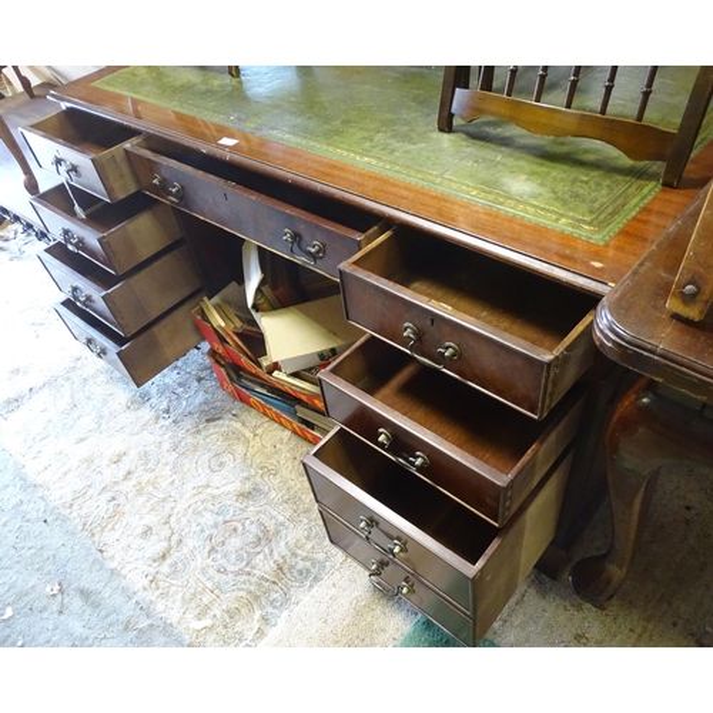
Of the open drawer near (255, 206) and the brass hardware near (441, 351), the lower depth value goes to the brass hardware.
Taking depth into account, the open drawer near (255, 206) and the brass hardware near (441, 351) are 50.2cm apart.
